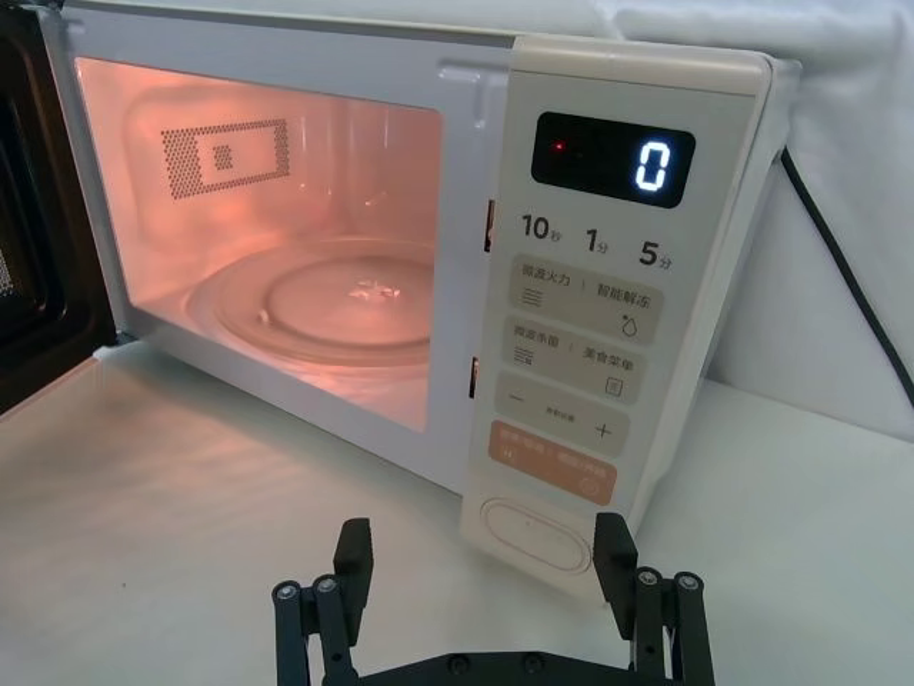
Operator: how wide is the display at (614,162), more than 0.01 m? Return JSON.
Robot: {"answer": true}
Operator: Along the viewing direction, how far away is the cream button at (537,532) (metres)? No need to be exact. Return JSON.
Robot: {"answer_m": 0.27}
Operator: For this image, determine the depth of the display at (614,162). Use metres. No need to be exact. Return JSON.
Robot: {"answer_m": 0.19}
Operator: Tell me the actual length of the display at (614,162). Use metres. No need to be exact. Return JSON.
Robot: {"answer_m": 0.05}
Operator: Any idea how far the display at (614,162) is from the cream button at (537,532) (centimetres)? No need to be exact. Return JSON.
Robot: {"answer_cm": 17}
